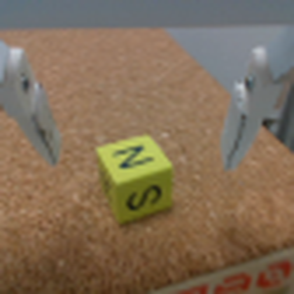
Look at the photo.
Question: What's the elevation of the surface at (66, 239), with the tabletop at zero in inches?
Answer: 0.0 inches

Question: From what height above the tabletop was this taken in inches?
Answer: 6.8 inches

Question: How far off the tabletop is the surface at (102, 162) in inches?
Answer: 1.3 inches

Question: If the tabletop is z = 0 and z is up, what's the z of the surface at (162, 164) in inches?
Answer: 1.3 inches

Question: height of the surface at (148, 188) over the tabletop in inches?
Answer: 0.9 inches

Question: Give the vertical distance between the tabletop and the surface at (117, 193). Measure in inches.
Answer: 1.0 inches

